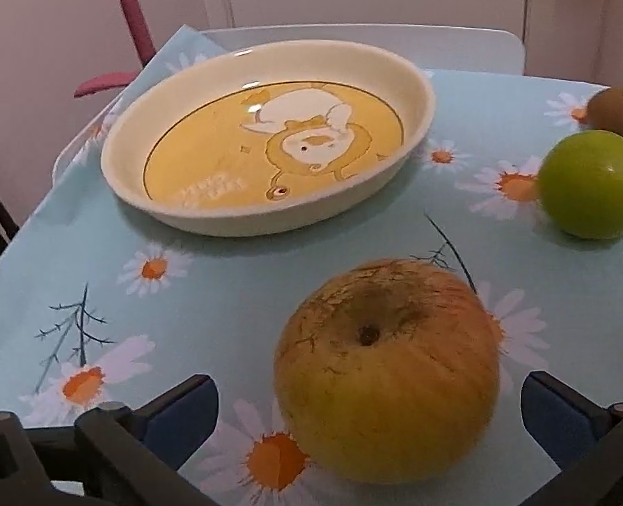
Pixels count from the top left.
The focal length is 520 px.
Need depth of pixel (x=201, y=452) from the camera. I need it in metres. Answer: 0.189 metres
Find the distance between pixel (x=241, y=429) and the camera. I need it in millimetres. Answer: 194 millimetres
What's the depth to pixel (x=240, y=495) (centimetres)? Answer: 17.4 centimetres
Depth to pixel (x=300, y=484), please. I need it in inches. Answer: 6.9 inches
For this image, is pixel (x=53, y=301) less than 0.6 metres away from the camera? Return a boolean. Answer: True
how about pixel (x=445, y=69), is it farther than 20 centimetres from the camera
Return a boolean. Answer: True
